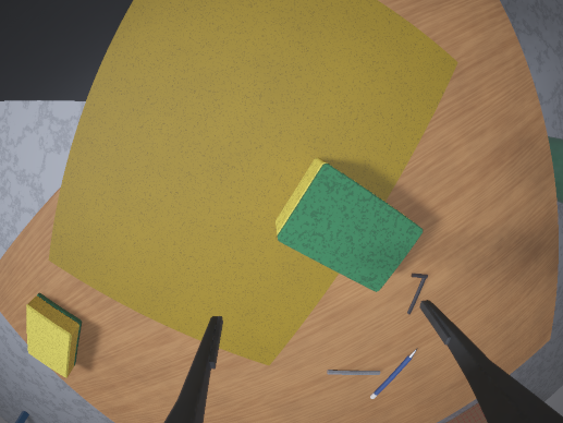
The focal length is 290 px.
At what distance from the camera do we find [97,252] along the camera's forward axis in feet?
0.769

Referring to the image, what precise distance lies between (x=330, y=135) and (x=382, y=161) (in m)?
0.049

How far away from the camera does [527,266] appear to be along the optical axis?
0.279 m

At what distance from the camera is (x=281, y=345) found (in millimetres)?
278

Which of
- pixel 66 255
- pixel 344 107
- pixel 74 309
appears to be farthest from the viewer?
pixel 74 309

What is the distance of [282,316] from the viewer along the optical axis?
0.266m

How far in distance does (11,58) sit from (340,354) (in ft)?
2.422

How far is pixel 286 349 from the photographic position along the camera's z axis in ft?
0.922

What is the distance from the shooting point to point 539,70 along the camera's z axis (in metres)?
0.932

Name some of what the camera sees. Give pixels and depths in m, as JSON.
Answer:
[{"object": "pen", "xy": [393, 375], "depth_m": 0.303}, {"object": "sponge", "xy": [345, 227], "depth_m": 0.201}, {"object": "hex key", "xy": [418, 290], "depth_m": 0.265}]

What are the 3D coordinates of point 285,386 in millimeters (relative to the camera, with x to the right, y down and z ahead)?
(7, 208, 302)

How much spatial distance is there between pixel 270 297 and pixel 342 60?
211mm

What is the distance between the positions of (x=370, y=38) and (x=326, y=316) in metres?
0.252

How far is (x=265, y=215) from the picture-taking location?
0.233 metres

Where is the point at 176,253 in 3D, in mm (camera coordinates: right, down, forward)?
(-91, 37, 239)

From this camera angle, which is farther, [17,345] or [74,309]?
[17,345]

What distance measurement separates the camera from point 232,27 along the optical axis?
0.610 ft

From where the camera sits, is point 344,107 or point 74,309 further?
point 74,309
